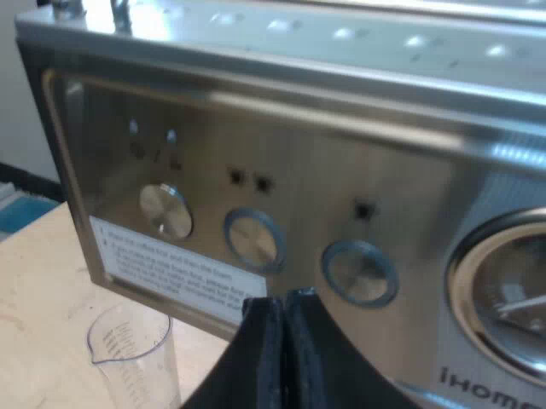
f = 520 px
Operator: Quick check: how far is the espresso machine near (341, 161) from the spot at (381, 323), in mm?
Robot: about 47 mm
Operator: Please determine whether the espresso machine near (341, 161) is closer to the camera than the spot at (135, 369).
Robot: yes
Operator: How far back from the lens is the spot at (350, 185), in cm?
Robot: about 11.8 cm
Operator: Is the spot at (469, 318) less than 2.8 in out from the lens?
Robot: no
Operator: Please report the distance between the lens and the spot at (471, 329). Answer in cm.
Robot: about 12.2 cm
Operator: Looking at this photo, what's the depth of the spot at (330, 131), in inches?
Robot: about 4.5 in
